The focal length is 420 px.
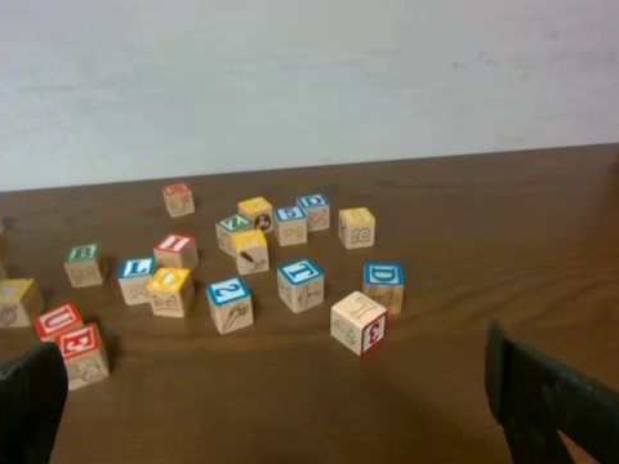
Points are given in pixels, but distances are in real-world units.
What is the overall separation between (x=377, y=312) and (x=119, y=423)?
19.1 centimetres

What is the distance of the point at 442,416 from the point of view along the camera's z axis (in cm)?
27.2

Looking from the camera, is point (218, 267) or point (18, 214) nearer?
point (218, 267)

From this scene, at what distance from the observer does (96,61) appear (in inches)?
20.10

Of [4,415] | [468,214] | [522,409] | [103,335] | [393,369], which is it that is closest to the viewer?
[4,415]

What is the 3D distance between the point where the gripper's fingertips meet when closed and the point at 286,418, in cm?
19.5

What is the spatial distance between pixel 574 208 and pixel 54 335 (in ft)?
1.766

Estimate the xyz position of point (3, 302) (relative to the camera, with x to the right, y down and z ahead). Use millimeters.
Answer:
(-253, 58, 323)

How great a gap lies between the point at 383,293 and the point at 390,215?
0.563 feet

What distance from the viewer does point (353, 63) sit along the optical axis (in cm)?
56.1

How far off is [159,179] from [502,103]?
50.6 centimetres

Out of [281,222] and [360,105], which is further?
[360,105]

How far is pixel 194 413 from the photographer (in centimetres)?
27.2

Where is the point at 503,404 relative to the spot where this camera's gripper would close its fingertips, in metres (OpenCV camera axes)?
(0.051, 0.003, 0.000)

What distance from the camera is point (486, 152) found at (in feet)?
2.139

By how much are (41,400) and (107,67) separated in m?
0.543

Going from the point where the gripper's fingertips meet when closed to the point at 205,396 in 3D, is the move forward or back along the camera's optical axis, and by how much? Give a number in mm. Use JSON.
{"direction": "forward", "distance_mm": 189}

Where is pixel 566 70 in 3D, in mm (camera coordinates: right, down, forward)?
(356, -225, 609)

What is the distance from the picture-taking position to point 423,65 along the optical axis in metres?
0.576

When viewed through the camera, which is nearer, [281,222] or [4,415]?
[4,415]

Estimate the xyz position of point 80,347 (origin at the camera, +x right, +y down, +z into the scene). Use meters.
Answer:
(-0.161, 0.081, 0.281)

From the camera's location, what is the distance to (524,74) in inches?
23.72

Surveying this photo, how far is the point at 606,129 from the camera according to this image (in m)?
0.664

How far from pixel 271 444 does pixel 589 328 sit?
0.845ft

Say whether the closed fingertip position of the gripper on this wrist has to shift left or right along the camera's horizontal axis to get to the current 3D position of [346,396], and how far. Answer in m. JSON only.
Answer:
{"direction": "right", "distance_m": 0.033}

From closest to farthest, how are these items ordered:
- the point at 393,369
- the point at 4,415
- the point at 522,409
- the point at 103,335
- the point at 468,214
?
the point at 4,415
the point at 522,409
the point at 393,369
the point at 103,335
the point at 468,214

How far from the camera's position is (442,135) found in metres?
0.631
